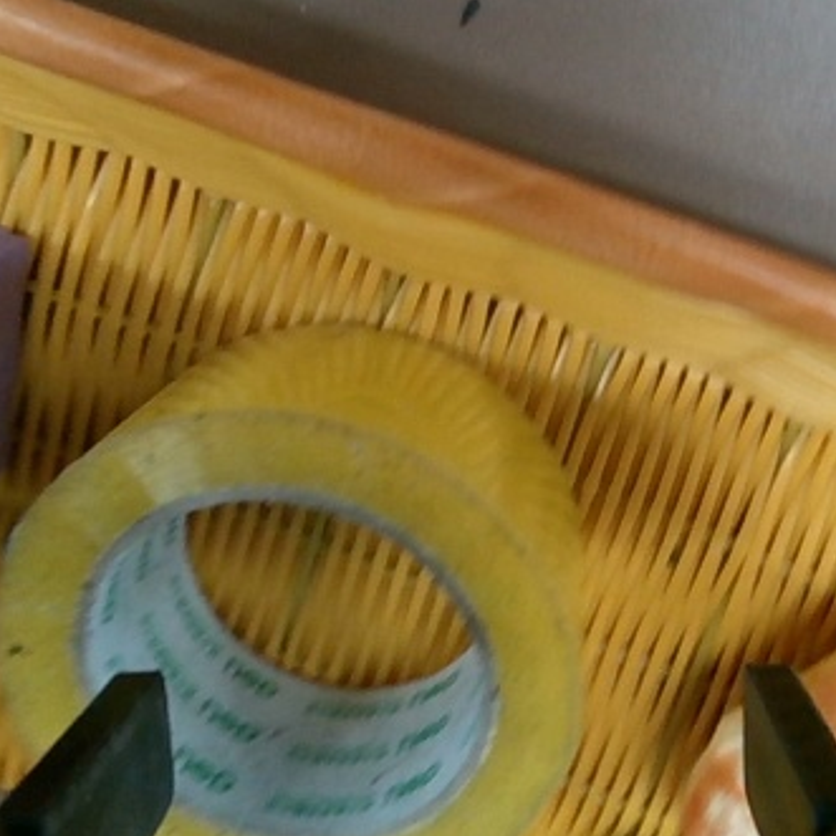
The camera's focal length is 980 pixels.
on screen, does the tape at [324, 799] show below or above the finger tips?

below

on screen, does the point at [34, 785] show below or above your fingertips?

below

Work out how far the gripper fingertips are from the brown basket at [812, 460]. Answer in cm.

9.0 cm

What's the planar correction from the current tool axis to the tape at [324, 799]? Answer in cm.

3.1 cm left and 4.5 cm down

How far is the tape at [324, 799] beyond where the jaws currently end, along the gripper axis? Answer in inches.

1.5 in

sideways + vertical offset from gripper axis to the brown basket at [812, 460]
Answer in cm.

7.2 cm right and 2.5 cm up

